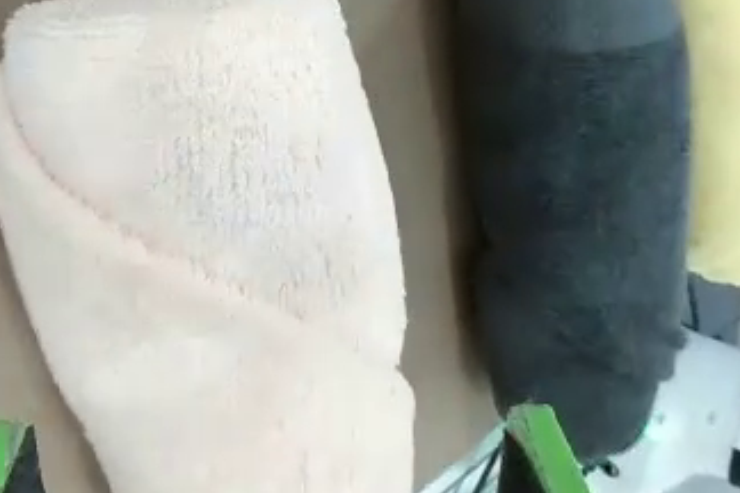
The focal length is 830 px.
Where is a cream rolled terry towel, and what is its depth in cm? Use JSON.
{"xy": [218, 352], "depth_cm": 15.6}
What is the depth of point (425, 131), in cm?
27.5
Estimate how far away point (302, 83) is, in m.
0.148
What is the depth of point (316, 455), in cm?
16.8
